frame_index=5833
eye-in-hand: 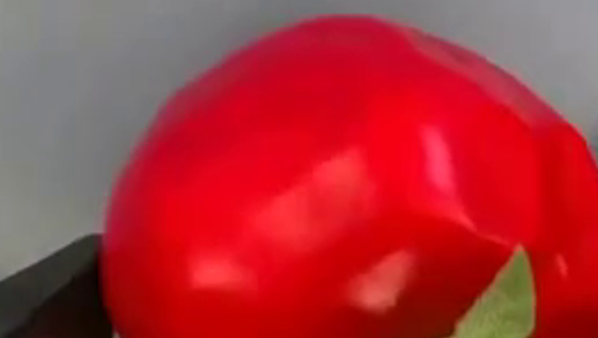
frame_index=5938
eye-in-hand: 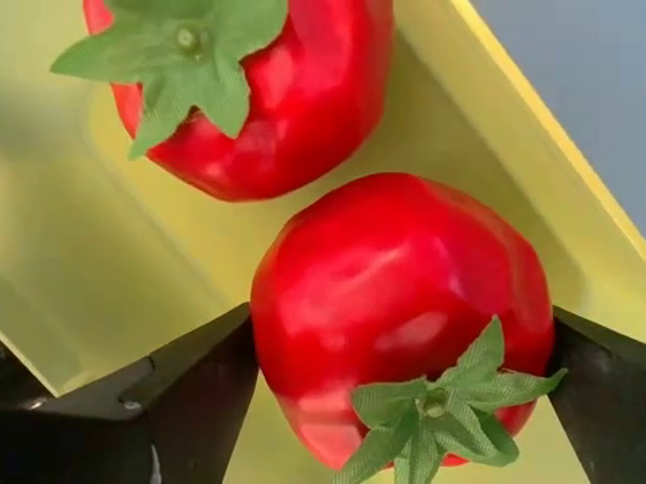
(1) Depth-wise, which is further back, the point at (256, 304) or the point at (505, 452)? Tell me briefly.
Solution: The more distant is the point at (256, 304).
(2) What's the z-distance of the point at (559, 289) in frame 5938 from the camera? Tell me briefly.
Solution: Looks like 5.5 inches.
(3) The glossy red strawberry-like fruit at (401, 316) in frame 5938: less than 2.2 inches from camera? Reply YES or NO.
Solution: NO
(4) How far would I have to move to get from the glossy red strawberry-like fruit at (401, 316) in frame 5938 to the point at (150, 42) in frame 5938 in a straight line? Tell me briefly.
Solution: approx 2.7 inches
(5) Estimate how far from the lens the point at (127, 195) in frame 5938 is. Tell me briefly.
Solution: The camera is 6.9 inches from the point at (127, 195) in frame 5938.
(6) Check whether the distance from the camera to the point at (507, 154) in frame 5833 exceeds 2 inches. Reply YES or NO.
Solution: YES
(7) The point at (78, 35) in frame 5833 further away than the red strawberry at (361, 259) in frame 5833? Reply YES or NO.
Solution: YES
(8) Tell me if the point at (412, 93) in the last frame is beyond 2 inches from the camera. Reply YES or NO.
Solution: YES
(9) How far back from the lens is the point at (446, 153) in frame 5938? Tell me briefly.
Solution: I'd estimate 5.3 inches.
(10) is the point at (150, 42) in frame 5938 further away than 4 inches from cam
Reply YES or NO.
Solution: NO
